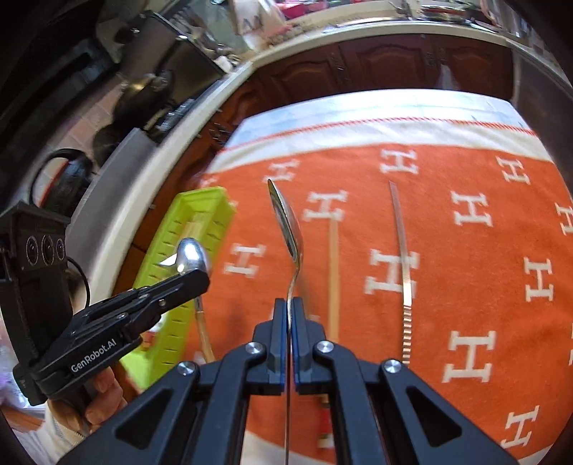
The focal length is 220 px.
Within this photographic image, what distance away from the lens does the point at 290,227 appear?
136 mm

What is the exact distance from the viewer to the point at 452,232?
0.170 meters

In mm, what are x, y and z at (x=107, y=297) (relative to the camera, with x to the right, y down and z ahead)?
(-330, 93, 295)

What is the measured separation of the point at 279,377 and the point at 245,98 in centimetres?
83.9

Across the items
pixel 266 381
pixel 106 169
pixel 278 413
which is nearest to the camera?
pixel 266 381

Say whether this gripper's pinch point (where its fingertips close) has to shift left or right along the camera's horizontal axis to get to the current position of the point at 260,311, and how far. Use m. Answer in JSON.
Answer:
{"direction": "left", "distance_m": 0.030}

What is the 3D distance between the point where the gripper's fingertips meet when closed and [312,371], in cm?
6.0

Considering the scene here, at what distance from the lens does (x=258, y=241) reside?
0.889ft

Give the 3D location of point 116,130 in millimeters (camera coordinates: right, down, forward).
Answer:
(-589, -403, 504)

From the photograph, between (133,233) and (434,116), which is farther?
(133,233)

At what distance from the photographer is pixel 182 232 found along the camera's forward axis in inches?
13.72

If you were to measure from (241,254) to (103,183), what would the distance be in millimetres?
356

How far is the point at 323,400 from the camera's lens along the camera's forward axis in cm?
15.4

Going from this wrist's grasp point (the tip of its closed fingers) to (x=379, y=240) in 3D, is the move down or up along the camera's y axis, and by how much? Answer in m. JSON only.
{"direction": "up", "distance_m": 0.042}

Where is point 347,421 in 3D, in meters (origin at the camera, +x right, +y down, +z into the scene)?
(0.016, 0.047, 0.043)

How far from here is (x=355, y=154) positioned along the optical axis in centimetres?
27.1

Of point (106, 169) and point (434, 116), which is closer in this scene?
point (434, 116)

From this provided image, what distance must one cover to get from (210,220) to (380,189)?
0.214 metres

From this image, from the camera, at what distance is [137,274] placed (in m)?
0.376

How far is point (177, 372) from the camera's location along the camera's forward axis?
0.061 metres

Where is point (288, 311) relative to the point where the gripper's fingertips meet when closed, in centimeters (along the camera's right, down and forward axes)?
(0.0, -0.3, -2.0)

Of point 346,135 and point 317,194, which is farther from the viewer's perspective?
point 346,135

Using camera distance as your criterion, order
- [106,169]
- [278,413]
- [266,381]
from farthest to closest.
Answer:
1. [106,169]
2. [278,413]
3. [266,381]

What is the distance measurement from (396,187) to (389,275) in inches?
4.13

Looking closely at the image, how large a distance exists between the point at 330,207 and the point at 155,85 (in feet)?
2.176

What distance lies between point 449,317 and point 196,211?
1.284 feet

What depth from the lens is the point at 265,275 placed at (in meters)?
0.242
